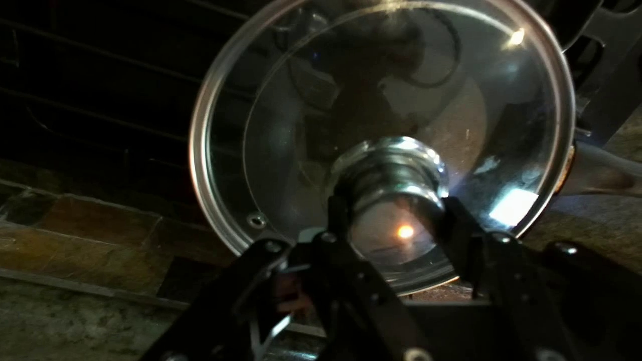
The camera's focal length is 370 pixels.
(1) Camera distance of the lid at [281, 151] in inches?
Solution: The camera is separated from the lid at [281, 151] by 7.1 inches.
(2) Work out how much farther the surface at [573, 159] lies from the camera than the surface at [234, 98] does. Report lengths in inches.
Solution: Depth-wise, the surface at [573, 159] exceeds the surface at [234, 98] by 2.8 inches.
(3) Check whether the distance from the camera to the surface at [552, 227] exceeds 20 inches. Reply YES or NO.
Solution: NO.
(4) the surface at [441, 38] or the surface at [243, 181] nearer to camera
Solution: Looking at the surface at [441, 38] and the surface at [243, 181], the camera sits closer to the surface at [441, 38].
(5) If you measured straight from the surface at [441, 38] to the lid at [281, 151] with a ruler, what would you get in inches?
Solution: From the surface at [441, 38] to the lid at [281, 151] it is 3.5 inches.
